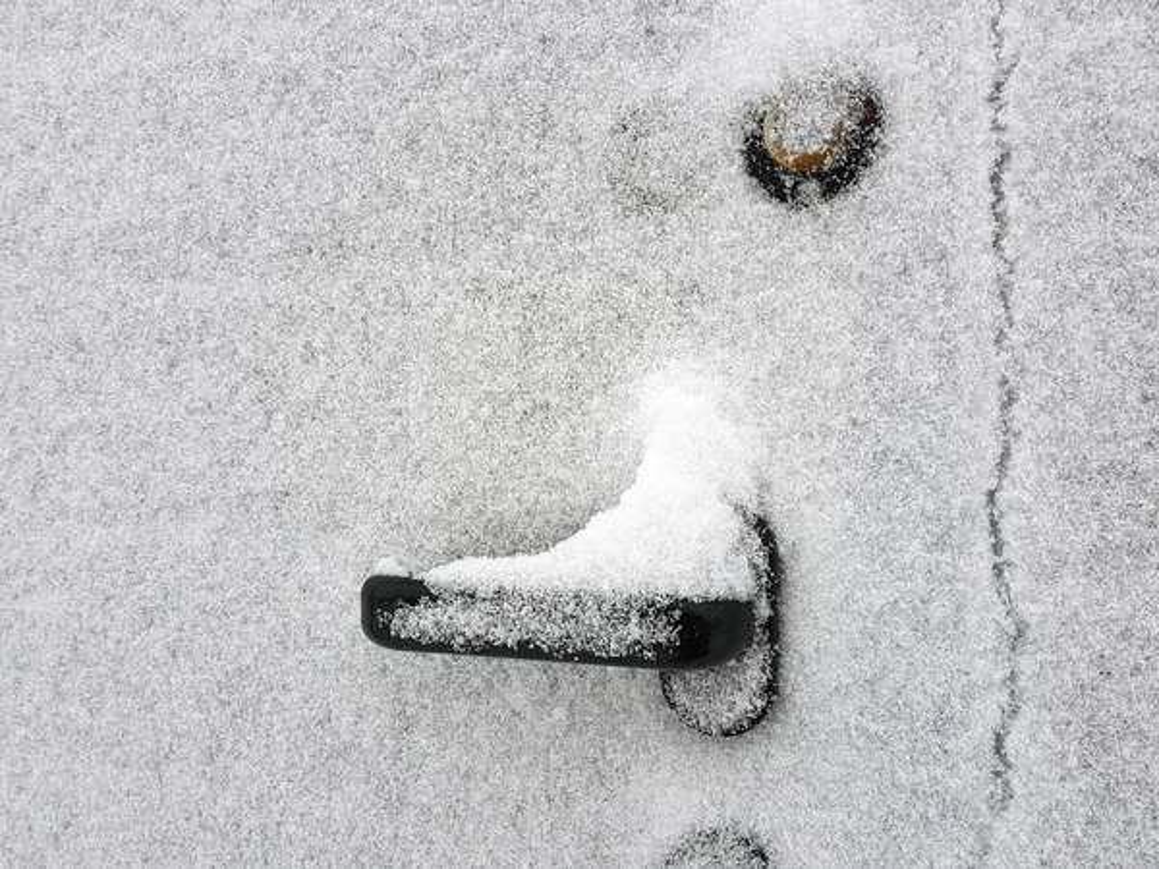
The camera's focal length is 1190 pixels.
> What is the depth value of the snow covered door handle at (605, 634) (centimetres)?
35.1
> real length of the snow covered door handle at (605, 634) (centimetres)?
12.5
